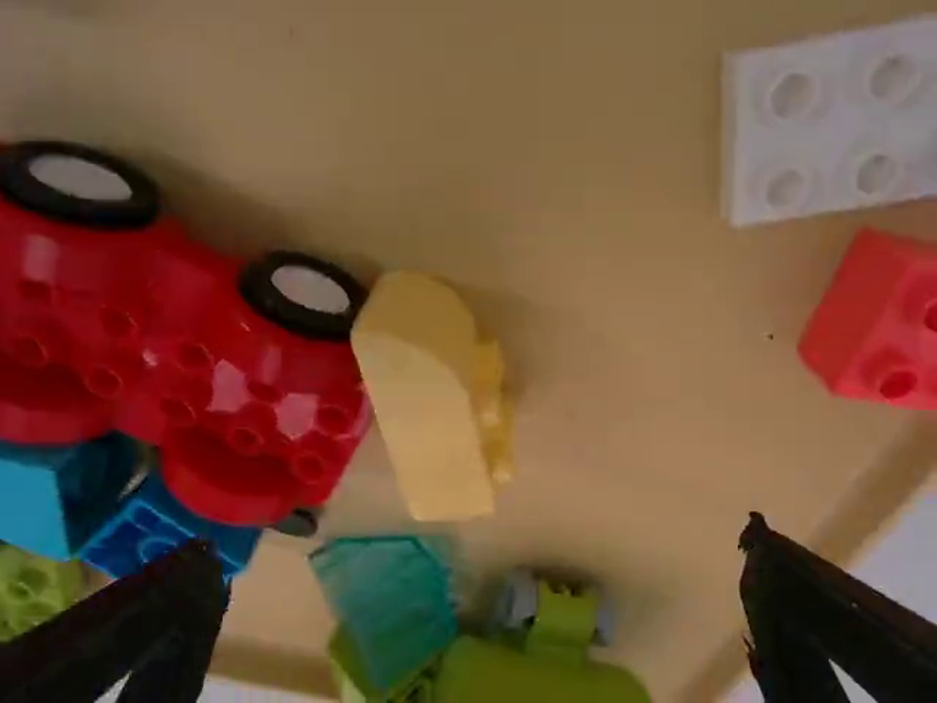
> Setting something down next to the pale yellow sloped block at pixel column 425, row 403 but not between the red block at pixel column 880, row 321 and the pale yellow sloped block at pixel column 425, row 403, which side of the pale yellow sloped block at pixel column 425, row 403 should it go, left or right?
left
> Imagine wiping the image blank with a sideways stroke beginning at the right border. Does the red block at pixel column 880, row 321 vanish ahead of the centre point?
yes
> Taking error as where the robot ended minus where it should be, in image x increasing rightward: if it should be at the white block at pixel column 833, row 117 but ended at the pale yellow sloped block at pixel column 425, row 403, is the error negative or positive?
negative
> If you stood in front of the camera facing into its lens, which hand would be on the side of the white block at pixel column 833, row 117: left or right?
left
